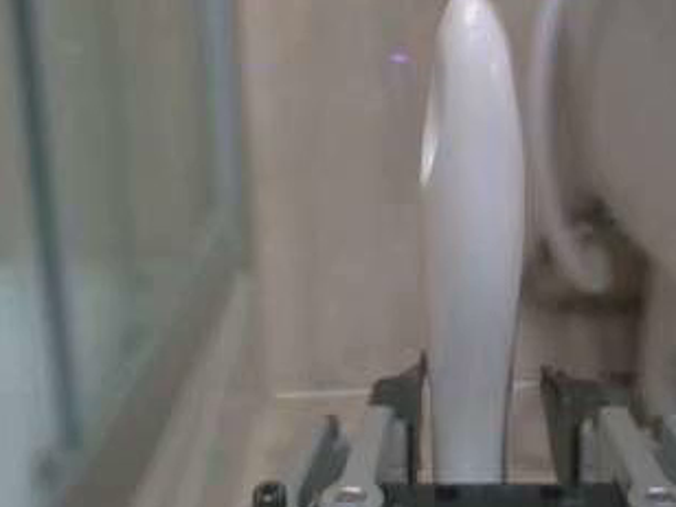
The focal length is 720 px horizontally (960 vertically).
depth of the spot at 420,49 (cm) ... 74.1
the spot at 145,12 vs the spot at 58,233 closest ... spot at 58,233
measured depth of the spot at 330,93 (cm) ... 76.0
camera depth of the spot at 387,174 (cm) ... 77.0
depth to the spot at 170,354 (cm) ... 59.0
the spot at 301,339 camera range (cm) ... 81.2
